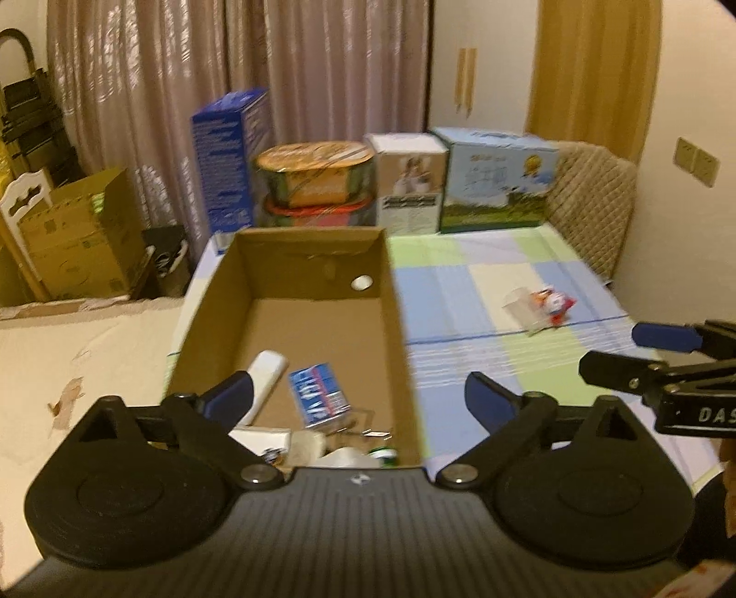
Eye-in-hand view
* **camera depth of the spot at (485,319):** 515 mm.
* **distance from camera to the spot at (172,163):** 1425 mm.
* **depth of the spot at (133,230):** 1076 mm.
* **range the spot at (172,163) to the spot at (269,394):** 1508 mm.
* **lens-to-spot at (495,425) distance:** 110 mm.
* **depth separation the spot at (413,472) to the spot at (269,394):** 343 mm.
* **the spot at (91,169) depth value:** 1327 mm.
